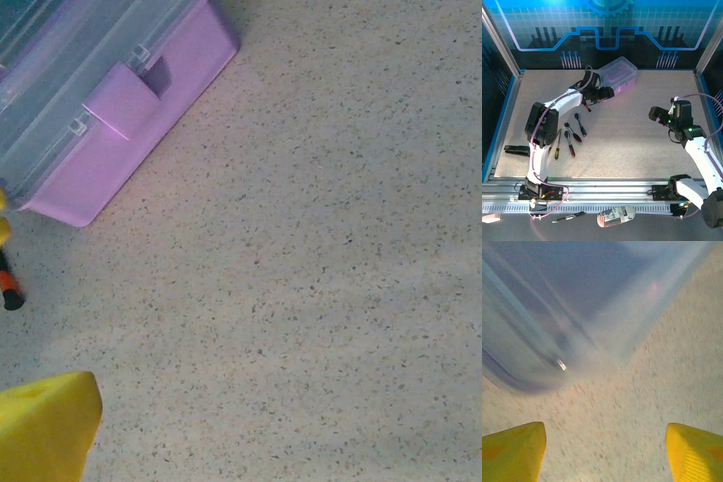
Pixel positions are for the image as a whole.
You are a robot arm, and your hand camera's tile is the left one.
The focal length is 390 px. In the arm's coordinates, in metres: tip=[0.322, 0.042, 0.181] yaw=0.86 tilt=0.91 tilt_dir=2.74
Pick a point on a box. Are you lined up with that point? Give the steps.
Box: at (96, 110)
Where the gripper would land if lowered vertically: (394, 399)
Error right in the image ≈ -0.202 m
Error up in the image ≈ 0.218 m
Image right, in the arm's axes = (cos(yaw), sin(yaw)) = (cos(0.86), sin(0.86)) = (0.652, 0.758)
Image up, in the arm's axes = (-sin(yaw), cos(yaw)) = (-0.758, 0.652)
Move = error right · image right + error up · image up = -0.202 · (0.652, 0.758) + 0.218 · (-0.758, 0.652) = (-0.297, -0.011) m
Goal = tip + move = (0.322, 0.042) + (-0.297, -0.011) = (0.025, 0.031) m
Length of the move = √((-0.297)² + (-0.011)²) = 0.297 m
Lined up (within 0.02 m)? 0.297 ≥ 0.02, so no
